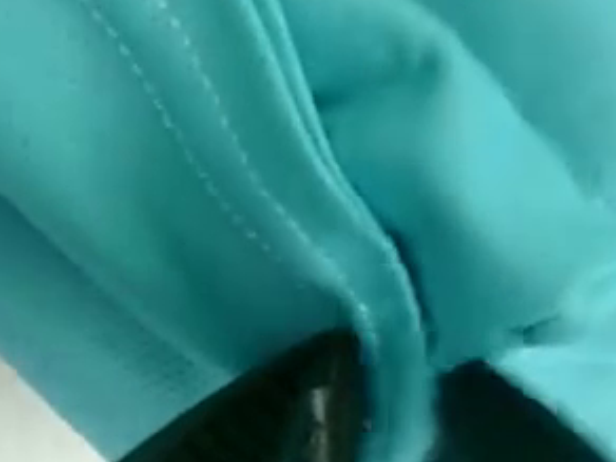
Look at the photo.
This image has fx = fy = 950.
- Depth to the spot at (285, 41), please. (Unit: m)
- roughly 0.113 m
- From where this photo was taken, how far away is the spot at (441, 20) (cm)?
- roughly 11.4 cm
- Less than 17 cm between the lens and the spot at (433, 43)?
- yes
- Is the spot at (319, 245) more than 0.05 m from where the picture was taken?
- yes
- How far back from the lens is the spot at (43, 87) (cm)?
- roughly 11.7 cm
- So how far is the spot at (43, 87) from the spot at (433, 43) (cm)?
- roughly 4.6 cm
